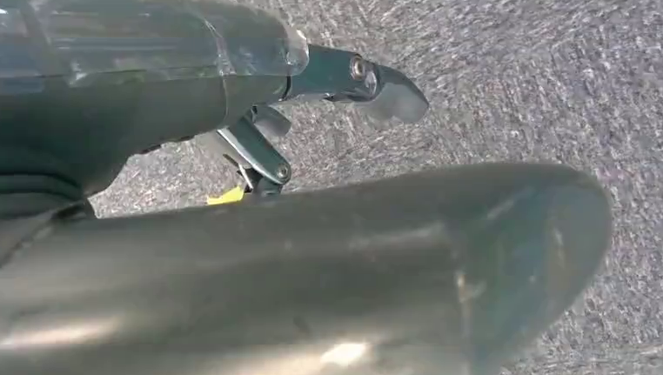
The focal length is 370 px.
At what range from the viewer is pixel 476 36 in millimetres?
484

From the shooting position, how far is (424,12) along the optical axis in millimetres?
502

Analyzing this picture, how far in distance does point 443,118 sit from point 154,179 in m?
0.529

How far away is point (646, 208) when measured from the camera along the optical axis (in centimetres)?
45.0

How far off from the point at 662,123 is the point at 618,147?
0.051 metres

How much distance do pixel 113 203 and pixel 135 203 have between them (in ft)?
0.187

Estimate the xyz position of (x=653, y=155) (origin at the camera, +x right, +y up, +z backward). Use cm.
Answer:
(39.6, 4.0, -43.7)

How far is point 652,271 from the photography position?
46.0 cm

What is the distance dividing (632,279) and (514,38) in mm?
353

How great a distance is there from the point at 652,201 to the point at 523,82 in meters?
0.219

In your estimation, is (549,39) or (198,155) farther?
(198,155)

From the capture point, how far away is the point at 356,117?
0.562 m

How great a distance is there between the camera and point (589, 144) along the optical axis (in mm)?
459

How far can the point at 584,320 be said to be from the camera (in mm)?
499

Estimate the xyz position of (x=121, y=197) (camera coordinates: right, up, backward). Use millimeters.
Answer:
(-414, -21, -747)

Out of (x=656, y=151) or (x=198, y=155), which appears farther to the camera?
(x=198, y=155)

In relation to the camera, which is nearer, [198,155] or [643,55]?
[643,55]

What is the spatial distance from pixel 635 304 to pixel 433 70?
416mm

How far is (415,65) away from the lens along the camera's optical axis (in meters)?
0.519

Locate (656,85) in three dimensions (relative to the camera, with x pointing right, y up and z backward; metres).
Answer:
(0.386, 0.121, -0.424)

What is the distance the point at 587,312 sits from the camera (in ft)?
1.623
